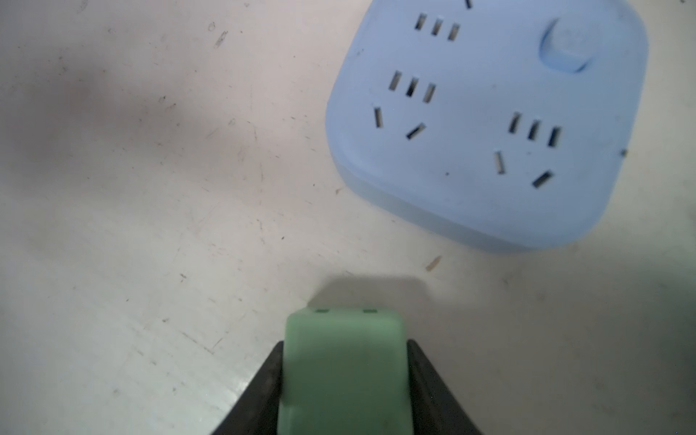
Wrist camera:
the spot at pixel (228, 385) z distance from camera	0.101 metres
the small green plastic plug located at (344, 365) distance from viewpoint	0.077 metres
the spot at pixel (567, 262) depth value	0.099 metres
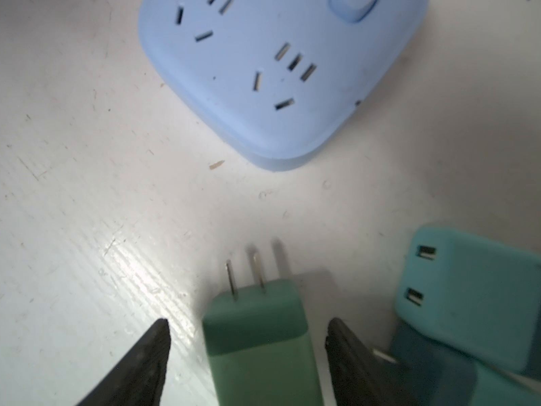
the blue power socket located at (276, 70) z distance from camera	0.088 metres
the teal adapter located at (473, 302) distance from viewpoint	0.090 metres
the spot at pixel (390, 210) depth value	0.117 metres
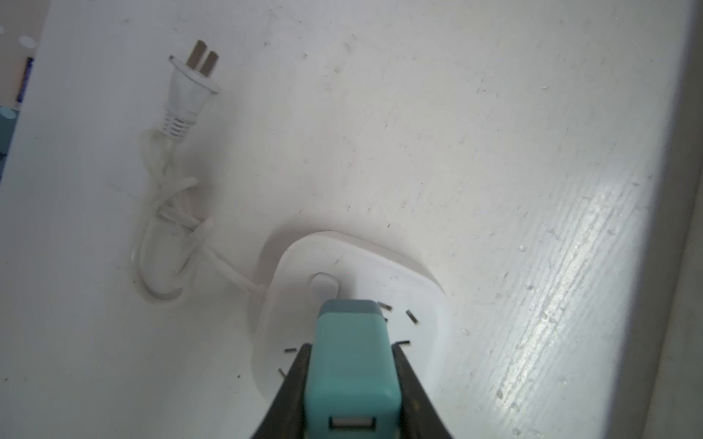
the spot at pixel (579, 328) z distance from camera	0.137 metres
the white socket located at (422, 296) distance from viewpoint	0.123 metres
the teal plug located at (351, 375) depth value	0.068 metres
